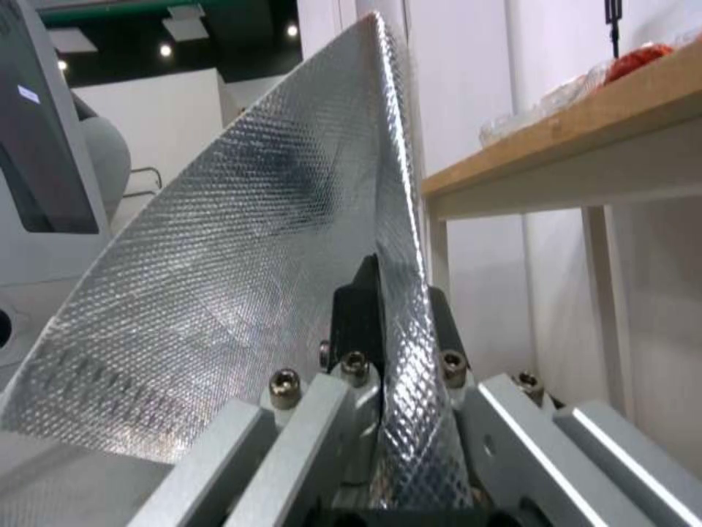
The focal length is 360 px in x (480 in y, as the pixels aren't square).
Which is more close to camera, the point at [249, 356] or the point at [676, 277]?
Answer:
the point at [249, 356]
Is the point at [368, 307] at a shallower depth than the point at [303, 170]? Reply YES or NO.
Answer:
YES
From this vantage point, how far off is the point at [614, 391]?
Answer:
approx. 0.999 meters
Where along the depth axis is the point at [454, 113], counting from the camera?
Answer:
approx. 1.347 meters
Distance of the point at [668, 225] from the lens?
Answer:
approx. 0.858 meters
